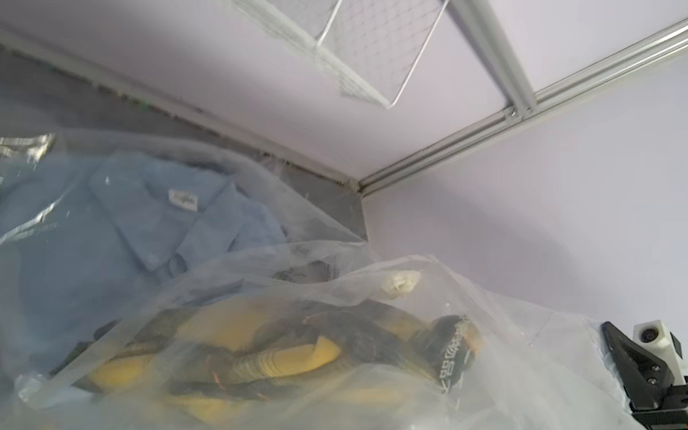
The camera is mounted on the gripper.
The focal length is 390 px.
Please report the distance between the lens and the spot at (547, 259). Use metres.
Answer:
0.673
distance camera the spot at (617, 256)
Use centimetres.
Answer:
60.9
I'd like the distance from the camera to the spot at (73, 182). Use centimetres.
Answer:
43.0
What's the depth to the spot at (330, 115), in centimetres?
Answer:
69.6
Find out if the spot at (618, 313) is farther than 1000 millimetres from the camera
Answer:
no
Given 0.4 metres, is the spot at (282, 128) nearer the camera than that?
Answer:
no
